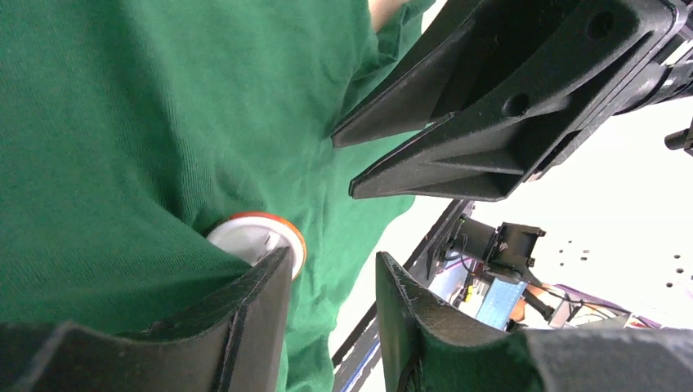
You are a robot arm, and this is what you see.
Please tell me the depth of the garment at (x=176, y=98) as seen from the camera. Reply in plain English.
That's 4.5 inches.

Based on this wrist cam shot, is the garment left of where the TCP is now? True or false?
true

